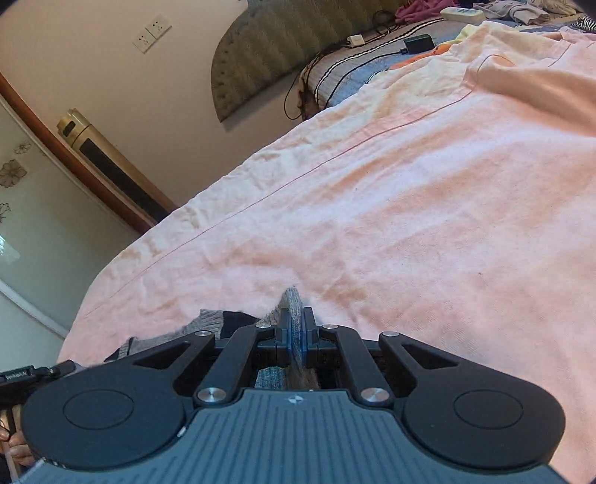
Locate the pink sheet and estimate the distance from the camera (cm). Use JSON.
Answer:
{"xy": [410, 209], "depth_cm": 17.3}

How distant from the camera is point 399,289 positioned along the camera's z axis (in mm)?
145

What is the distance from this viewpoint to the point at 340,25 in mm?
800

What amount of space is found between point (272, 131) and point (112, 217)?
962 millimetres

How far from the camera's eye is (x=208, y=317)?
229 millimetres

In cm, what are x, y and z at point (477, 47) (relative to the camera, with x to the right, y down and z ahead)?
(23.8, -26.2, 22.6)

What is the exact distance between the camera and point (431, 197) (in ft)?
0.549

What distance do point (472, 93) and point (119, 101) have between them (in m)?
1.303

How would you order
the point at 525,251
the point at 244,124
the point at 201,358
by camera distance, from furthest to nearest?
the point at 244,124 > the point at 525,251 > the point at 201,358

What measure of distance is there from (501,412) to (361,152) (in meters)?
0.246

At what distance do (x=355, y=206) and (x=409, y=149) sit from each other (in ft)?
0.235

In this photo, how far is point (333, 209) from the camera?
0.223m

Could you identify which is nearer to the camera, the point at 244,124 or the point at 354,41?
the point at 354,41

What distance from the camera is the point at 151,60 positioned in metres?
0.843

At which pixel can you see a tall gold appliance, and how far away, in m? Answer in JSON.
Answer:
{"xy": [108, 156], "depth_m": 0.897}

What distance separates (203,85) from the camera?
37.42 inches

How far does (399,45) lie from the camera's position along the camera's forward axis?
1.683 ft

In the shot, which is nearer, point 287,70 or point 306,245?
point 306,245

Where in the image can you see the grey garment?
(292, 302)

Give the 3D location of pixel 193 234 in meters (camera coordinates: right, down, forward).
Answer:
(-0.143, -0.021, 0.375)

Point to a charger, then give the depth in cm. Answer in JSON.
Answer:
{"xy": [419, 43], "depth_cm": 44.3}
